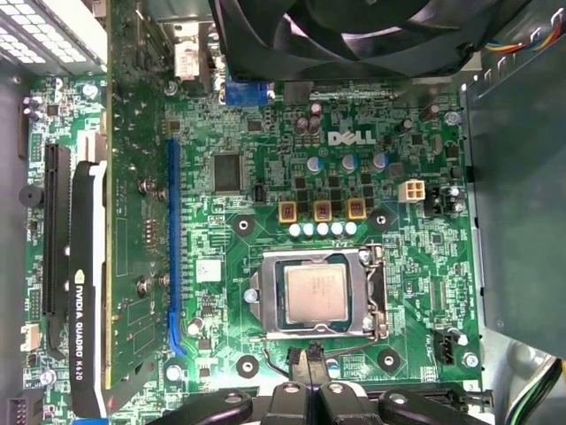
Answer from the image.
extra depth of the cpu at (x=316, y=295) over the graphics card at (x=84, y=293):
6.5 cm.
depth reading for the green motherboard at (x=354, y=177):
19.5 cm.
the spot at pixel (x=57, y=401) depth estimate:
18.2 cm.
